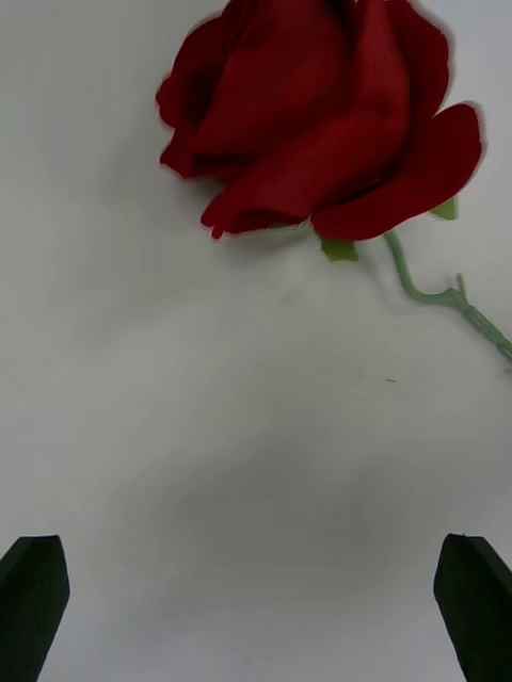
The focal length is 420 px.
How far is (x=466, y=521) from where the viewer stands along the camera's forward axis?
0.223 m

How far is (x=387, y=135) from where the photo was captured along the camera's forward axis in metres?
0.103

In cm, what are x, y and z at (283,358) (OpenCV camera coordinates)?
(1.2, 0.7, 17.3)

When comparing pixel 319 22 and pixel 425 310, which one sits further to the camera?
pixel 425 310

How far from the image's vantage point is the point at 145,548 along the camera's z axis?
172 millimetres

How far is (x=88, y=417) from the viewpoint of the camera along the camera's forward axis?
15.5 cm

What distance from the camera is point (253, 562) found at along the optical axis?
0.188 m

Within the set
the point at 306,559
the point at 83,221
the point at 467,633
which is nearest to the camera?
the point at 467,633

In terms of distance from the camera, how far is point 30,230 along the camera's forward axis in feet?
0.451

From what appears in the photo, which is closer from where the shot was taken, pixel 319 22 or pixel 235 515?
pixel 319 22

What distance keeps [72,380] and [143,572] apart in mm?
88

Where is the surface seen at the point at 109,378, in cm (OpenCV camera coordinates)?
(-5.3, 1.4, 15.4)

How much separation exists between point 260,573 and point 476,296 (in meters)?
0.163

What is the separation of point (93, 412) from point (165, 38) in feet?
0.435

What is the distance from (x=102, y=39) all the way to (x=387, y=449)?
0.646 ft

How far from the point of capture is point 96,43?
0.133m

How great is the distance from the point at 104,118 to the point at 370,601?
24.8 cm

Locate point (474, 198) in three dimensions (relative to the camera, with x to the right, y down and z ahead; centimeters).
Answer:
(9.8, -6.4, 18.5)

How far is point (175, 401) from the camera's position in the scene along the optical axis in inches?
6.43

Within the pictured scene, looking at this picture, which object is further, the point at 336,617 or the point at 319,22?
the point at 336,617

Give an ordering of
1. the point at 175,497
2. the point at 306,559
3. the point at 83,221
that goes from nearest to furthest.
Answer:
the point at 83,221
the point at 175,497
the point at 306,559

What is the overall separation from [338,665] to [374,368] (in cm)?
16.1

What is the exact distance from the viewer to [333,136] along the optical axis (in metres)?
0.097
